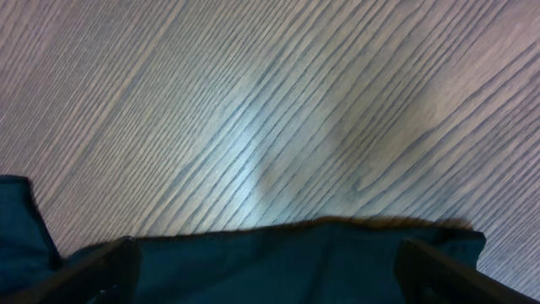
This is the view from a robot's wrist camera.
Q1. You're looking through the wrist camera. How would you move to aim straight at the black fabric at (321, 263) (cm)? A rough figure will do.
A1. Right by 4 cm, then down by 11 cm.

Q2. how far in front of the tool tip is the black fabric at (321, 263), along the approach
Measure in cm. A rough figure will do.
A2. 10 cm.

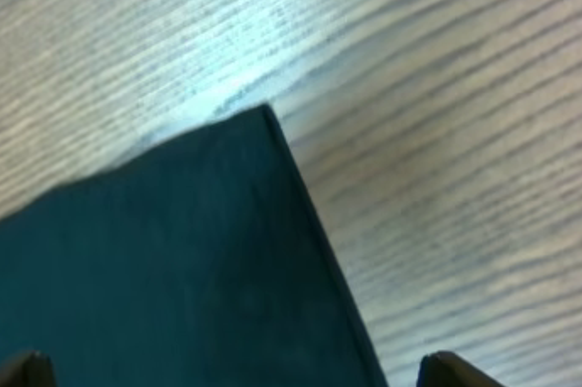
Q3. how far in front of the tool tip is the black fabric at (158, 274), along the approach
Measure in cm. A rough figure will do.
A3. 15 cm.

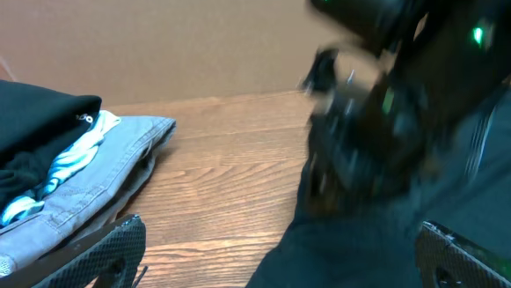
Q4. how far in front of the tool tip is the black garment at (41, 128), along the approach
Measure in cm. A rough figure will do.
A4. 18 cm.

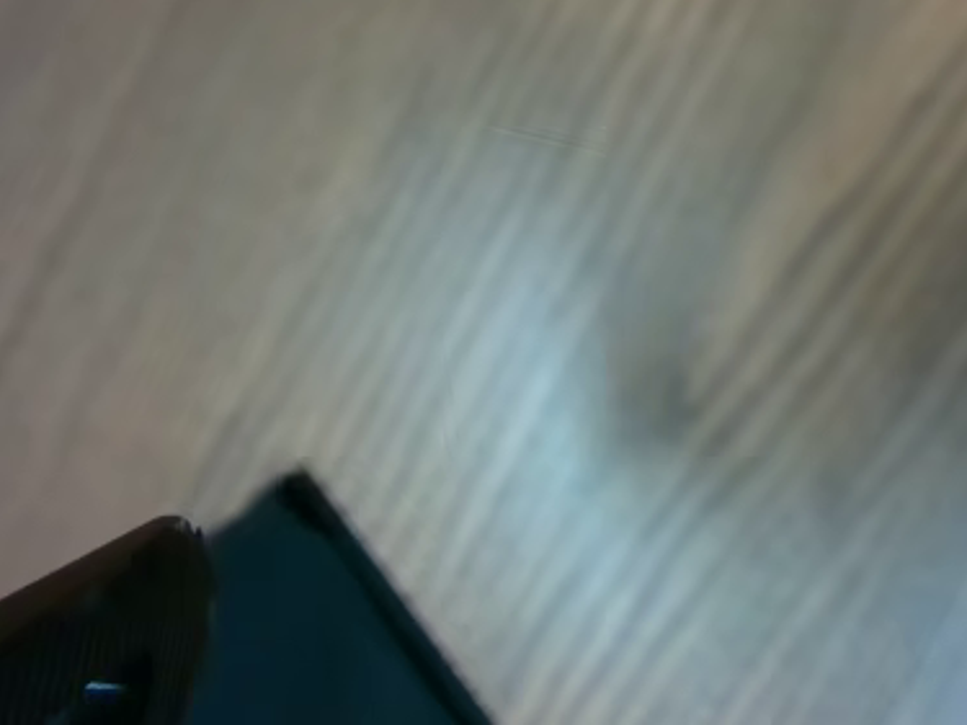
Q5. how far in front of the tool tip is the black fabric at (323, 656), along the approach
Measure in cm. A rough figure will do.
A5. 11 cm.

